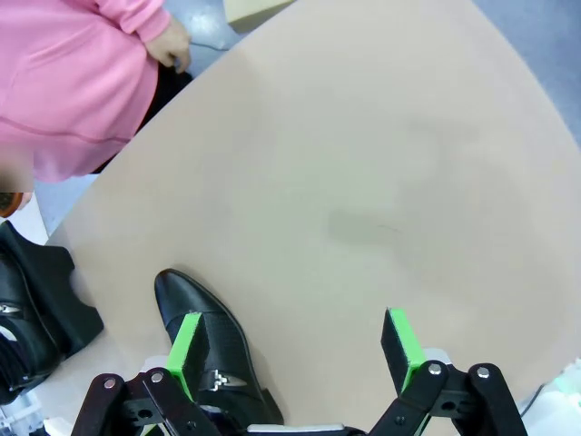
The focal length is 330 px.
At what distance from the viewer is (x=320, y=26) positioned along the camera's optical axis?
36.0 centimetres

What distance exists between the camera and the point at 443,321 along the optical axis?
34.0 centimetres

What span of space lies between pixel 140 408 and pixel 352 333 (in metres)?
0.317

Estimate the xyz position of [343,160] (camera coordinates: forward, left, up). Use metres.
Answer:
(0.363, -0.060, 0.072)

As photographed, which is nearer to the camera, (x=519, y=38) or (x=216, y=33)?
(x=519, y=38)

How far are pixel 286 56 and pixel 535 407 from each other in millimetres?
674

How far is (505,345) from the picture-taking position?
31.8 centimetres

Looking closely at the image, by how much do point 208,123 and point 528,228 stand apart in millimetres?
414

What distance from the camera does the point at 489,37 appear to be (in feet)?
0.992

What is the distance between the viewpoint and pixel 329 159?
0.367m

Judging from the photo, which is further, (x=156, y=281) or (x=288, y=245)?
(x=156, y=281)

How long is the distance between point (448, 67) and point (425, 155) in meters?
0.112

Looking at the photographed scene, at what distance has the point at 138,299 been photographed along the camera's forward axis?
455 mm

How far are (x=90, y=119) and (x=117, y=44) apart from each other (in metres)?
0.123

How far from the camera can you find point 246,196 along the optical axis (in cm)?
39.7

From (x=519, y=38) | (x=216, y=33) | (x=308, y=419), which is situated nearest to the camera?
(x=308, y=419)

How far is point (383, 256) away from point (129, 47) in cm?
46.9

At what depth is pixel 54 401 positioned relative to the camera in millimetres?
572

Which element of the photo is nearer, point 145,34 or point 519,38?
point 145,34

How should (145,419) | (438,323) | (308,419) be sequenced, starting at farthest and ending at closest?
1. (308,419)
2. (438,323)
3. (145,419)

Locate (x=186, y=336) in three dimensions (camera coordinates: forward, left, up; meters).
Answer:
(0.117, 0.040, -0.043)

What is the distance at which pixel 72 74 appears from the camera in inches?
14.08

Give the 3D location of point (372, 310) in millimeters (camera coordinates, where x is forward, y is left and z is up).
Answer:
(362, -94, -98)
